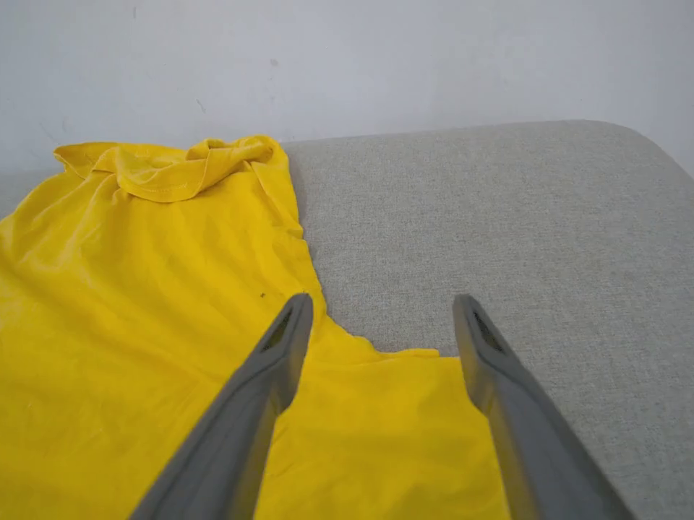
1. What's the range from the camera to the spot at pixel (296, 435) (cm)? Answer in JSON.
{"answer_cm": 18.8}
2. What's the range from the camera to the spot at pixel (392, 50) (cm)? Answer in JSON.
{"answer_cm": 47.5}
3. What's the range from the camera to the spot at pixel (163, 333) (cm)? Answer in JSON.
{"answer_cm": 24.4}
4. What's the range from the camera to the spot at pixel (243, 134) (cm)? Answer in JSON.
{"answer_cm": 58.6}
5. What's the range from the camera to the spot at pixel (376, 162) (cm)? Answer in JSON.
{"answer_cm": 37.2}
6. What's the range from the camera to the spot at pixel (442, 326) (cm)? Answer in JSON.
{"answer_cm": 22.3}
